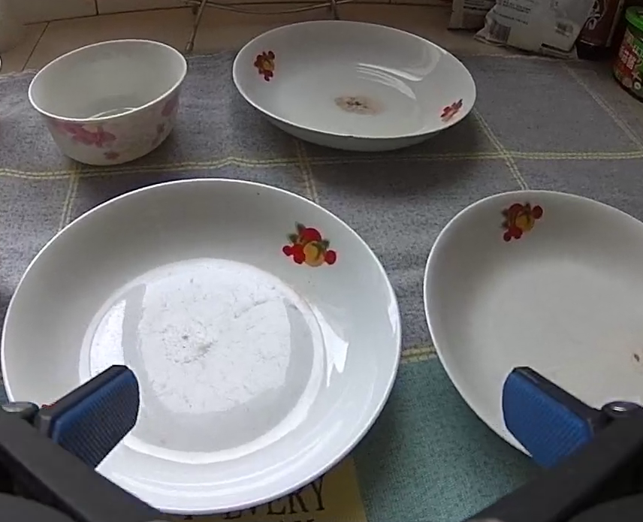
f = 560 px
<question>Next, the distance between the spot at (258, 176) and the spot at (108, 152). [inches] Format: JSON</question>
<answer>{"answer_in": 3.9}</answer>
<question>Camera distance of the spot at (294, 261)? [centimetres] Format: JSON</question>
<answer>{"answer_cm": 29.5}</answer>
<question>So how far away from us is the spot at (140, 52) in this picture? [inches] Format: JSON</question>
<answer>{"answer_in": 14.8}</answer>
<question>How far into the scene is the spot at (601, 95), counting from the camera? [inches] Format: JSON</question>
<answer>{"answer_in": 19.0}</answer>
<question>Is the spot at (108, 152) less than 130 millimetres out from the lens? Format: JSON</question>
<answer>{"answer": false}</answer>
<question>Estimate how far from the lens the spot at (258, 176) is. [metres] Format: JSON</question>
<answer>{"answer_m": 0.358}</answer>
